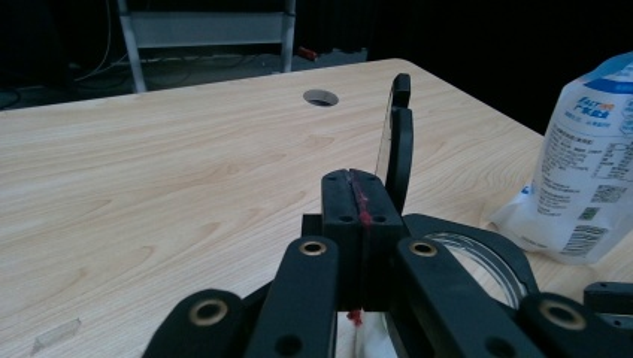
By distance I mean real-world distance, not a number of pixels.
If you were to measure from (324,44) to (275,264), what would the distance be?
1.922 metres

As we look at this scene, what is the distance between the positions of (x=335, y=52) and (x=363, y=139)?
6.177 feet

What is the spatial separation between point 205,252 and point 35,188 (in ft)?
0.509

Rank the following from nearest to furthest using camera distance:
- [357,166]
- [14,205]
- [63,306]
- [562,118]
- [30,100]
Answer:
1. [63,306]
2. [562,118]
3. [14,205]
4. [357,166]
5. [30,100]

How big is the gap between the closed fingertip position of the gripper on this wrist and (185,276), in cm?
16.1

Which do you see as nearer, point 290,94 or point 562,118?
point 562,118

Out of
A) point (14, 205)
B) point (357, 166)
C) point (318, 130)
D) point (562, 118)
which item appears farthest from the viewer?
point (318, 130)

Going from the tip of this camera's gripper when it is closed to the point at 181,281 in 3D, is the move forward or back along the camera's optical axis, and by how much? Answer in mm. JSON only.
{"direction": "forward", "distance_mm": 108}

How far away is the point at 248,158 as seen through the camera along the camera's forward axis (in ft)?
1.082

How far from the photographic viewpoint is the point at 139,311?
203 mm

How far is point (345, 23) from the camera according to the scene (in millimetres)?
1929

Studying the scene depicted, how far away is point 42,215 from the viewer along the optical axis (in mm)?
244

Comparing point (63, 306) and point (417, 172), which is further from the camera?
point (417, 172)

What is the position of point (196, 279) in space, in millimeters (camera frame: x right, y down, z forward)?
(-84, 70, 224)

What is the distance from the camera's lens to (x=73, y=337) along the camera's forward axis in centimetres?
18.6

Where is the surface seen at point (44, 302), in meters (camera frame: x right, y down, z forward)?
(-0.168, 0.076, 0.199)

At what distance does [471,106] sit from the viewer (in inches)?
19.70

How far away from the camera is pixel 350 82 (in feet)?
1.647

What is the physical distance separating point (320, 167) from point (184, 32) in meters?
1.414

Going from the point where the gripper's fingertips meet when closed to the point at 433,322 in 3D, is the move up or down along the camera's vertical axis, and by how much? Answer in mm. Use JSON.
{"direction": "down", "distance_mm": 17}

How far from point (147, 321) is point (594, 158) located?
314mm

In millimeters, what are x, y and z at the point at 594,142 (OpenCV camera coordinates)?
(187, -25, 216)

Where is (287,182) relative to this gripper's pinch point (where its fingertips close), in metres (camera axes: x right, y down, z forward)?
(-0.038, -0.004, 0.198)

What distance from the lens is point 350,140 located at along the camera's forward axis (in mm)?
380

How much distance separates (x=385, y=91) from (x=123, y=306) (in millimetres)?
429

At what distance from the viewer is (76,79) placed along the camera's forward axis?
4.929 feet

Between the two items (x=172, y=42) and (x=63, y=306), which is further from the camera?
(x=172, y=42)
